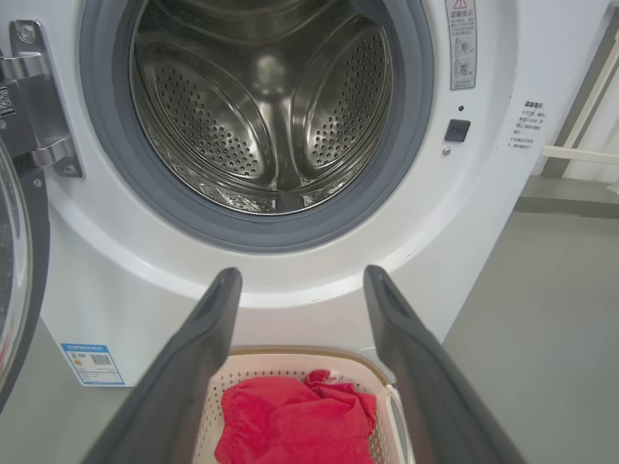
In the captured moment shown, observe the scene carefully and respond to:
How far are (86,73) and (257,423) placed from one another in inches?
16.01

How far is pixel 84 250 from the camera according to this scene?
0.354 m

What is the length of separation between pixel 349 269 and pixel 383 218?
0.076 metres

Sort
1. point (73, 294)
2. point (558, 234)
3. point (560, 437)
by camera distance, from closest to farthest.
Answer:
1. point (73, 294)
2. point (560, 437)
3. point (558, 234)

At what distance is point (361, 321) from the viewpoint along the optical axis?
1.373 feet

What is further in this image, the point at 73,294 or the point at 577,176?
the point at 577,176

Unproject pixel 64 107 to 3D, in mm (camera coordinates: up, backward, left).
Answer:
(117, -285, 228)

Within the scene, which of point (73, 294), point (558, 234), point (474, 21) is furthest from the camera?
point (558, 234)

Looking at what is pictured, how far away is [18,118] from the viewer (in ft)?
0.809

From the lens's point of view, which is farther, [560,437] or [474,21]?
[560,437]

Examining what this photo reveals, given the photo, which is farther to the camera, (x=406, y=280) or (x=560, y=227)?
(x=560, y=227)

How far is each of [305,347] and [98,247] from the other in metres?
0.296

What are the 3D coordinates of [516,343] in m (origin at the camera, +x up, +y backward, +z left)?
(-0.282, -0.786, -0.525)

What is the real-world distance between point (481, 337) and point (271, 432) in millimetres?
636

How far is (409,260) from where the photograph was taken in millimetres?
387

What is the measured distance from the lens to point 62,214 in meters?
0.327

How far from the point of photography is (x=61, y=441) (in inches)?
15.44

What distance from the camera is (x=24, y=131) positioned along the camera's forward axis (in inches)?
10.04

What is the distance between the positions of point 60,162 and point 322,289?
317mm

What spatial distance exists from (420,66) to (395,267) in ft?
0.716

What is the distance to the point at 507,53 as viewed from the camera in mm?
292

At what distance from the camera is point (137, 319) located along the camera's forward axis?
0.420 m

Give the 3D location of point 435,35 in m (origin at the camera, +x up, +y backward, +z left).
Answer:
(0.180, -0.294, -0.115)
